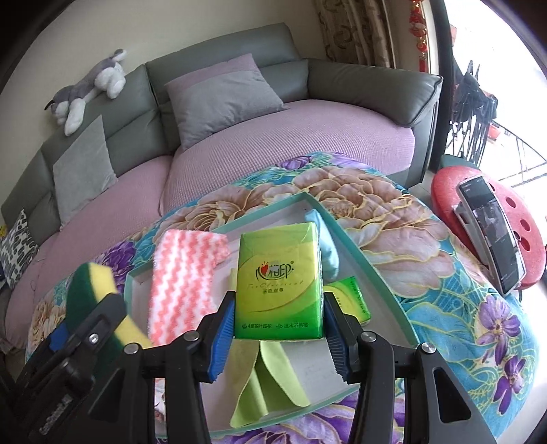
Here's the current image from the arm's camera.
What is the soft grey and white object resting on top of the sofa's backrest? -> A plush toy
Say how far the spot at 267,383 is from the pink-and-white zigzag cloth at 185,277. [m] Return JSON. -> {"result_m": 0.144}
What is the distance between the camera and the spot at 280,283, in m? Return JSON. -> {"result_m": 0.105}
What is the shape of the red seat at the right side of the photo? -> The red seat is round.
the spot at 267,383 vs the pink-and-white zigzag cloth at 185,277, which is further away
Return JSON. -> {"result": "pink-and-white zigzag cloth"}
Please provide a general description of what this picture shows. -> The picture shows a black gripper holding a green-labelled container above a tray of cloths and other items on a floral-covered surface, with a grey and pink sofa behind it.
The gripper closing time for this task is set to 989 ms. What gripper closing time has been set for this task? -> 989 ms
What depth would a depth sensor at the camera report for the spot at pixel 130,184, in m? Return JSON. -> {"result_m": 0.582}
